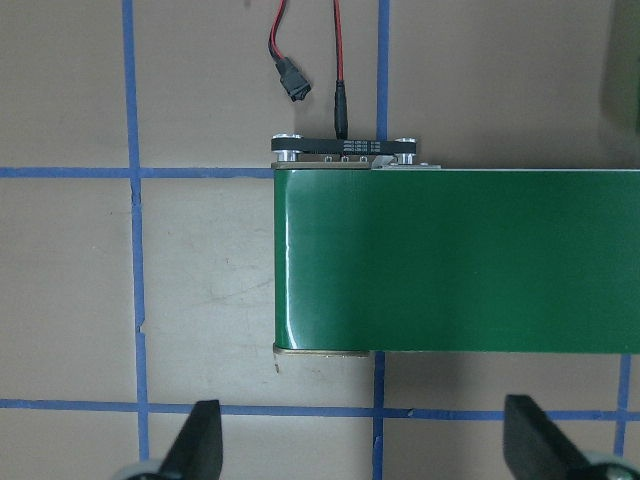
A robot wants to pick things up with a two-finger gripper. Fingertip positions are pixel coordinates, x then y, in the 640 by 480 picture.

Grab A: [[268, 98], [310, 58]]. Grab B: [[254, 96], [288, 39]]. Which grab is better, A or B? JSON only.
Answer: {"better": "A", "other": "slips"}

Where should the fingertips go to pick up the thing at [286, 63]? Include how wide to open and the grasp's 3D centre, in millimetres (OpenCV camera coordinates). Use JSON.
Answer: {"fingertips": [[272, 94], [306, 63]], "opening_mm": 42, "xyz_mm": [-31, -151, 430]}

